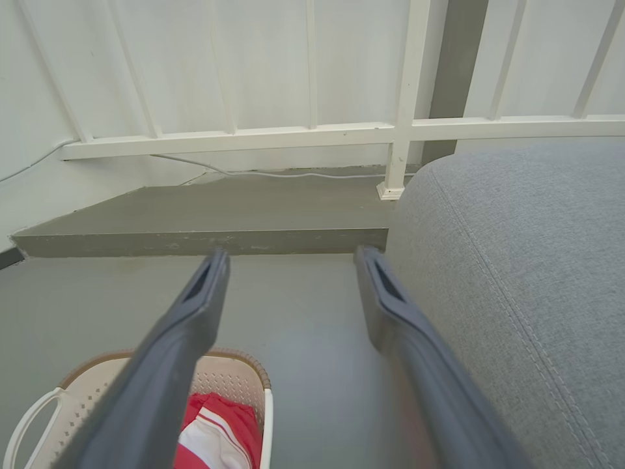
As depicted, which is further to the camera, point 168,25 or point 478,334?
point 168,25

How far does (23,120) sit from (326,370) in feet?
2.89

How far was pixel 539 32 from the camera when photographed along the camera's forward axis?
68.9 centimetres

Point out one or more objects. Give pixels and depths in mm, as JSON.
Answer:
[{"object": "basket", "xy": [79, 404], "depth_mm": 394}]

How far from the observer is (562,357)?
213 millimetres

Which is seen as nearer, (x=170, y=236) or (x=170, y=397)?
(x=170, y=397)

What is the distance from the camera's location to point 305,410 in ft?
1.60

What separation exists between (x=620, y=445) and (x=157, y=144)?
862 mm

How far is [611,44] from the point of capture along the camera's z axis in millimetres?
648

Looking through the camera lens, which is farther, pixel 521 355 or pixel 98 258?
pixel 98 258

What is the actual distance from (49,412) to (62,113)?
0.68m

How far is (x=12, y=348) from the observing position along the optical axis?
1.878 feet

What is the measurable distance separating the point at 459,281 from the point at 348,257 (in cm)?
46.1

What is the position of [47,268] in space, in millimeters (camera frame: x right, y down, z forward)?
(-697, 91, 762)

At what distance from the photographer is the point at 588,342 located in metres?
0.21

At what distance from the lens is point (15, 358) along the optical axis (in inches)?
21.91

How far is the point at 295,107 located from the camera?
0.94m

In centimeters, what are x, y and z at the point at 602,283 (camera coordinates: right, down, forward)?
(20.5, 3.5, 23.8)
